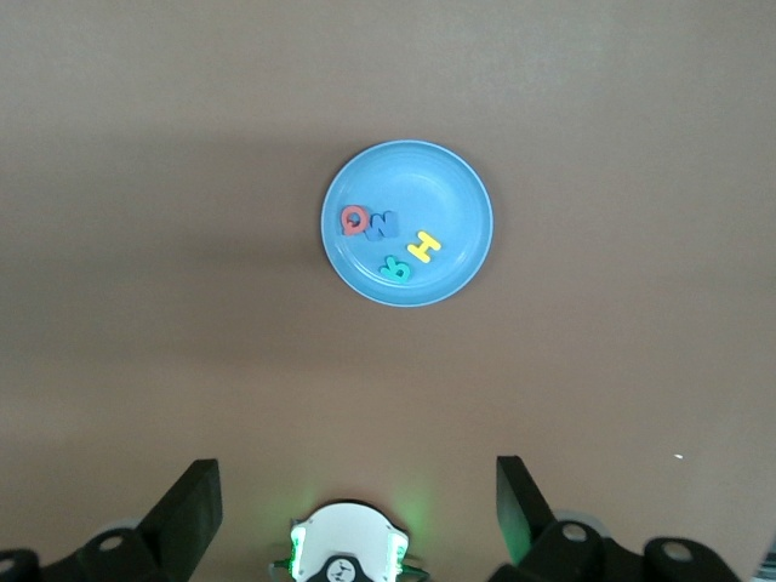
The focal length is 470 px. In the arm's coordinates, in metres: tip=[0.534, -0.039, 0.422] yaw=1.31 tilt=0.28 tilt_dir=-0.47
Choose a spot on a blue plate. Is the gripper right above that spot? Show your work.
Blue plate: at (408, 215)
Spot straight below the gripper: (398, 208)
Error right in the picture ≈ 0.012 m
Error up in the picture ≈ -0.008 m
Picture right, in the arm's axes = (cos(yaw), sin(yaw)) = (cos(1.31), sin(1.31)) = (0.258, 0.966)
Picture up, in the arm's axes = (-sin(yaw), cos(yaw)) = (-0.966, 0.258)
Move = error right × picture right + error up × picture up = 0.012 × (0.258, 0.966) + (-0.008) × (-0.966, 0.258) = (0.011, 0.010) m
Target = tip + move = (0.534, -0.039) + (0.011, 0.010) = (0.545, -0.029) m
Length of the move = √(0.011² + 0.010²) = 0.015 m
Lined up (within 0.02 m)? 0.015 < 0.02, so yes
